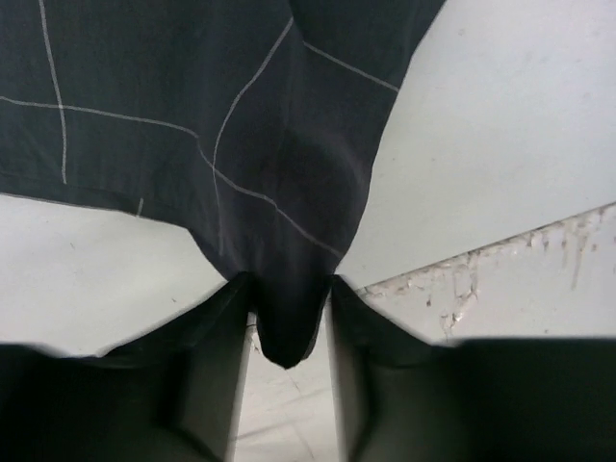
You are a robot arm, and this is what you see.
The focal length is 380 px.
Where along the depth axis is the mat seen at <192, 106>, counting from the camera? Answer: 174 mm
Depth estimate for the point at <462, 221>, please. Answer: 250 mm
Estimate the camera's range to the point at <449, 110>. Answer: 207 mm
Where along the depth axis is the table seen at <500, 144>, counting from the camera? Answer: 225 mm
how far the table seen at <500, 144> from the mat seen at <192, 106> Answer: 178 mm
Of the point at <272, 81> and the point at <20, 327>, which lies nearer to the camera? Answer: The point at <272, 81>
